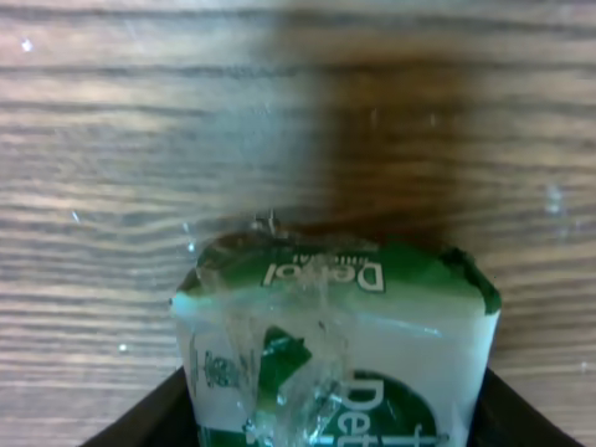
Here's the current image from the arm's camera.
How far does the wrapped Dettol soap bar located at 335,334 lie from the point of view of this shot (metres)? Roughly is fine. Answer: 0.06 metres
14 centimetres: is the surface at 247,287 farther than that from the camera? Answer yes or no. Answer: no
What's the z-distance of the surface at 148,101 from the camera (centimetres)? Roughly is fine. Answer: 8 centimetres
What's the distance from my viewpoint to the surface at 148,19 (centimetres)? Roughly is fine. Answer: 7 centimetres
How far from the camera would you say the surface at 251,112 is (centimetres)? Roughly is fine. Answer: 8 centimetres
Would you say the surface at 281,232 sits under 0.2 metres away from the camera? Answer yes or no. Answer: yes
